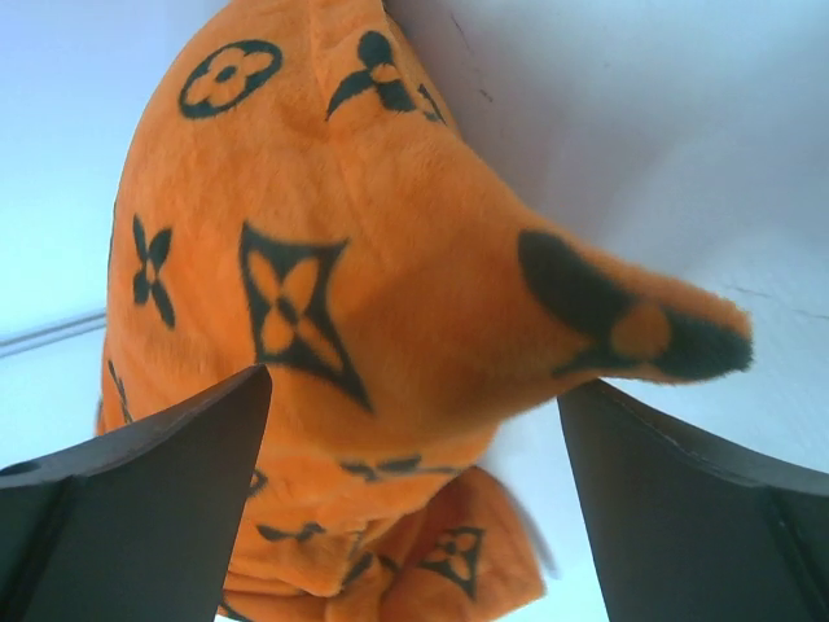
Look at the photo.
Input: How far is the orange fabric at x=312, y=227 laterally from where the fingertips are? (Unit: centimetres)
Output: 3.2 centimetres to the left
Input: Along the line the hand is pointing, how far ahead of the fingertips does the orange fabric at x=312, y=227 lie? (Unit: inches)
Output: 1.8 inches
